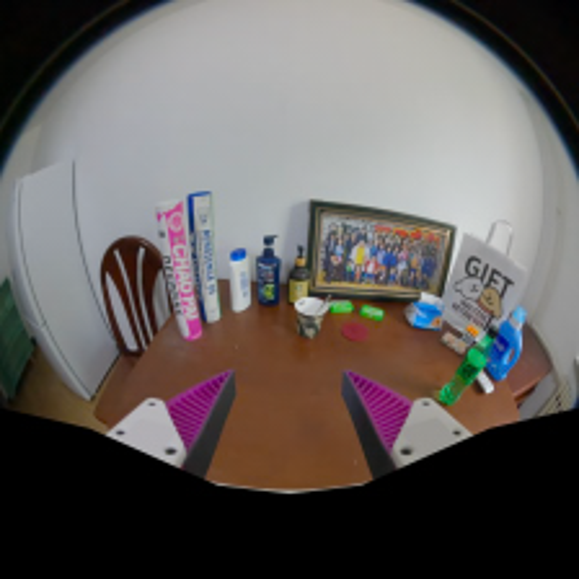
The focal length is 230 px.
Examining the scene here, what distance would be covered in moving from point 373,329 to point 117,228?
3.931 feet

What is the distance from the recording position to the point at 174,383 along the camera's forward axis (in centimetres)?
47.5

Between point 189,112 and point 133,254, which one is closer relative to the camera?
point 189,112

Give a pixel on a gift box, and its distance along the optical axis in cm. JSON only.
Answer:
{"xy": [482, 280], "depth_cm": 58.1}

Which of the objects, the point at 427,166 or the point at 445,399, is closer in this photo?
the point at 445,399

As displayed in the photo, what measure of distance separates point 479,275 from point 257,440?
2.794 feet

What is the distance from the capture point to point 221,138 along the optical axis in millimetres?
664

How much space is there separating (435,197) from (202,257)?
89.7cm

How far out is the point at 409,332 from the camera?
696mm

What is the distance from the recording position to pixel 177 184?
0.746 meters

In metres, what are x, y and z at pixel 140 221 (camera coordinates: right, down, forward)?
(-0.664, -0.301, 0.812)

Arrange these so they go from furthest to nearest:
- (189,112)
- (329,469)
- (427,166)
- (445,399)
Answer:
(427,166) > (189,112) > (445,399) > (329,469)

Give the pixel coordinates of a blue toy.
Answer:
[507,350]

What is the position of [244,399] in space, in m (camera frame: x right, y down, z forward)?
(-0.105, 0.253, 0.467)

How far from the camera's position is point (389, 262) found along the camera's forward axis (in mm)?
802

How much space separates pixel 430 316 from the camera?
69.7 cm

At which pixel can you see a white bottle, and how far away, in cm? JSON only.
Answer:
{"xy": [239, 280], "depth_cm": 69.8}

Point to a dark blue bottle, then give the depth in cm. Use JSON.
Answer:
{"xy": [267, 272], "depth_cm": 72.3}

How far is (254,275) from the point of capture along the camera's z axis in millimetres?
926

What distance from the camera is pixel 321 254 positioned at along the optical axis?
80.8cm

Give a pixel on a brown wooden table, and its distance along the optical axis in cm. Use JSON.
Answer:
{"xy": [285, 376], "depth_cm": 53.7}

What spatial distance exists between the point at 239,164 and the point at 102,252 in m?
0.885

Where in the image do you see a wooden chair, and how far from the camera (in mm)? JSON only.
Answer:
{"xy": [135, 285], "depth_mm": 802}
